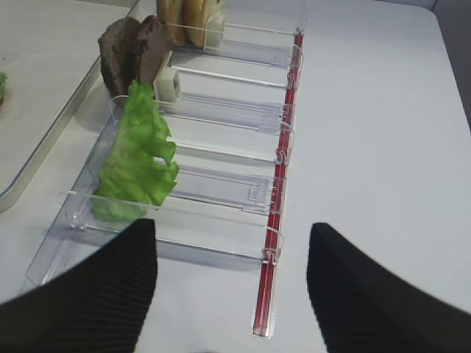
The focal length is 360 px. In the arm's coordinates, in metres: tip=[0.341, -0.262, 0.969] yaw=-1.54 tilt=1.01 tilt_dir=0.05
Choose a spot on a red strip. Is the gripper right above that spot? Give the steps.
Red strip: at (278, 184)
Where the gripper would land: (240, 339)
Error right in the image ≈ 0.036 m
Error up in the image ≈ 0.136 m
Image right, in the arm's axes = (cos(yaw), sin(yaw)) = (cos(-1.54), sin(-1.54)) = (0.031, -1.000)
Image up, in the arm's axes = (-sin(yaw), cos(yaw)) = (1.000, 0.031)
Move = error right * image right + error up * image up = 0.036 * (0.031, -1.000) + 0.136 * (1.000, 0.031) = (0.137, -0.032) m
New position = tip + move = (0.341, -0.262) + (0.137, -0.032) = (0.478, -0.294) m
Length of the move = sqrt(0.137^2 + (-0.032)^2) = 0.141 m
Lined up (within 0.02 m)? 0.141 >= 0.02, so no
